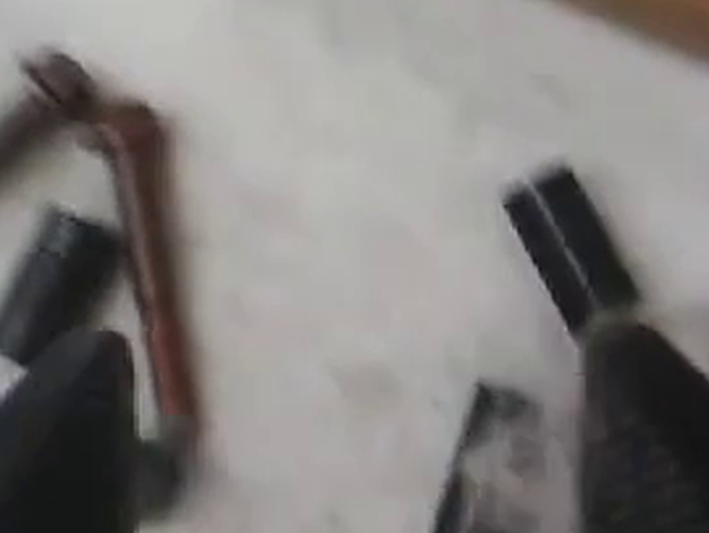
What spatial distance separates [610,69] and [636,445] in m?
0.210

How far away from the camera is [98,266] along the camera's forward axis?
1.011ft

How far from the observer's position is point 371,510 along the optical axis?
0.991 feet

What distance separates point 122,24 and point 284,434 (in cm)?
10.7

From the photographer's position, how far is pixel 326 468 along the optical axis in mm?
304

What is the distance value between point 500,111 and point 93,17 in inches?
4.11

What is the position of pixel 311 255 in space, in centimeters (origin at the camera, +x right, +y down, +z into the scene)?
(-1.0, -0.3, 30.8)

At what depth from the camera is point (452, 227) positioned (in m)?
0.304

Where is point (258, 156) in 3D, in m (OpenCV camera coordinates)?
(-0.023, -0.026, 0.311)

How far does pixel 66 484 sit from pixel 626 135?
0.225 metres

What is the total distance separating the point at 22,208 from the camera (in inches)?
12.48

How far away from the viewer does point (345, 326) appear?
0.306 metres

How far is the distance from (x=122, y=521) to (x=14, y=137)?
0.686ft

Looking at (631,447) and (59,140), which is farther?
(59,140)

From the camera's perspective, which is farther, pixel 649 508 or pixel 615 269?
pixel 615 269

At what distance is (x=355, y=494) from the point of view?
303mm

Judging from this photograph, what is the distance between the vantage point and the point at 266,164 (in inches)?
12.22

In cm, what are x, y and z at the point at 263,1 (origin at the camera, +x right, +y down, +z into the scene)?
(-2.2, -6.5, 31.3)

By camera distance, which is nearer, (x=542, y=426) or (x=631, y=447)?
(x=631, y=447)

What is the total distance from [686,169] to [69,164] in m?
0.148

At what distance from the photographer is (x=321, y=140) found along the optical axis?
309 millimetres
